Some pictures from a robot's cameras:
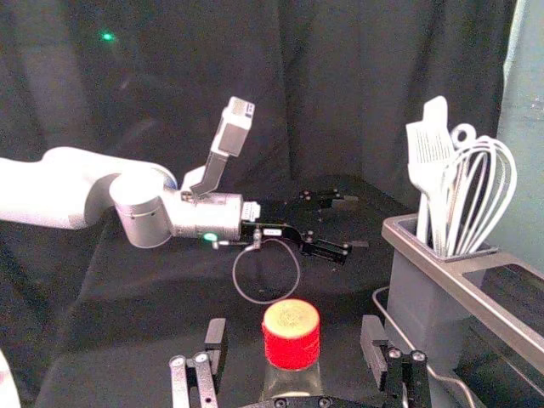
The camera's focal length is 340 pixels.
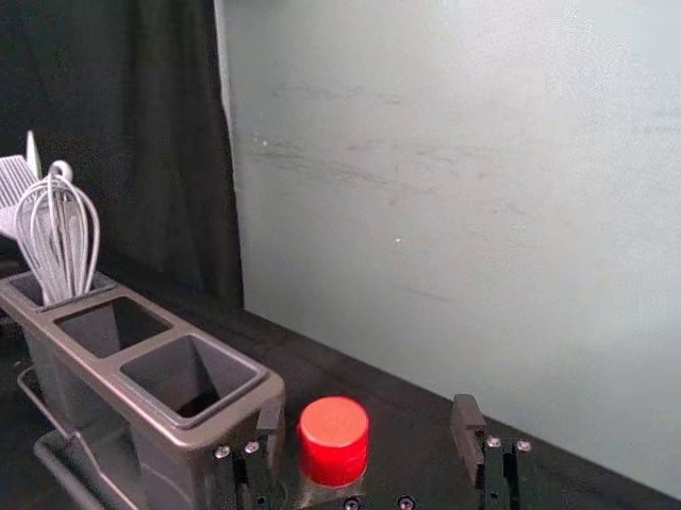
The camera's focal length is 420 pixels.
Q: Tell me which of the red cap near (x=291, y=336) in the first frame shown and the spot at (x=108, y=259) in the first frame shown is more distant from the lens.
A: The spot at (x=108, y=259) in the first frame shown lies farther out.
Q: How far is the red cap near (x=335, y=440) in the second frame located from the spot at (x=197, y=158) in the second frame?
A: It comes to 83.6 cm.
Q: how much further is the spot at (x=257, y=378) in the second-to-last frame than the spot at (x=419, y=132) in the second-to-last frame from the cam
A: 8.7 cm, approximately.
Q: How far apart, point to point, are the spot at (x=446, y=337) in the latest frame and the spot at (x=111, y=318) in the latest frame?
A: It comes to 61.2 cm.
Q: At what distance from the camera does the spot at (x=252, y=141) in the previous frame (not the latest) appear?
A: Looks like 80.5 cm.
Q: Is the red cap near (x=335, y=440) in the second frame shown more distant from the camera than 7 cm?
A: yes
